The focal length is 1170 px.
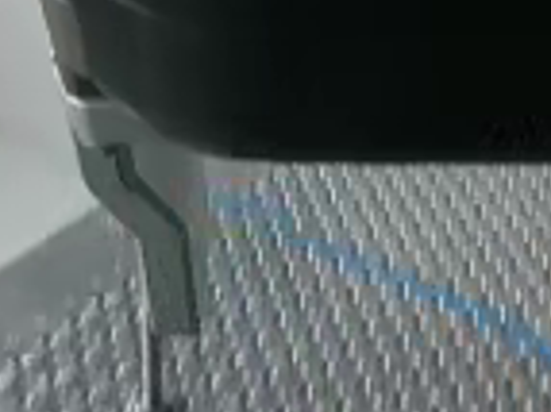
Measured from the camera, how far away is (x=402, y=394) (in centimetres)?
55.0

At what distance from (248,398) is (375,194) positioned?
7.87 inches

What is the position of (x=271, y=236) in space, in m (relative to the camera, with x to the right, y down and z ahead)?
(-0.002, 0.017, 0.659)

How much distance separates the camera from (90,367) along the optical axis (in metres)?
0.555

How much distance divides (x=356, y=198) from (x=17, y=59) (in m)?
1.418

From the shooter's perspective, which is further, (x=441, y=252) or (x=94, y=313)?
(x=441, y=252)

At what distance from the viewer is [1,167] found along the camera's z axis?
204.1 cm

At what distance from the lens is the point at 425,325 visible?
595 millimetres

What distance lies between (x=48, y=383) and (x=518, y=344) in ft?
0.761

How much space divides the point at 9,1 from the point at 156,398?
1.540 meters

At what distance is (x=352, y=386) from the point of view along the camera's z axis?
0.552m

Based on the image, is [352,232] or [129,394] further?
[352,232]

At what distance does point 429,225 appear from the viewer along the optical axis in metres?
0.678

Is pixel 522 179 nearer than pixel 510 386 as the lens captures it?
No

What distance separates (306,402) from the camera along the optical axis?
1.777 feet

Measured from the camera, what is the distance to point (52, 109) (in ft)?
6.620

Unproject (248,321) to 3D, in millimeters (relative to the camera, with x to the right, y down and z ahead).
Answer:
(-14, 59, 592)

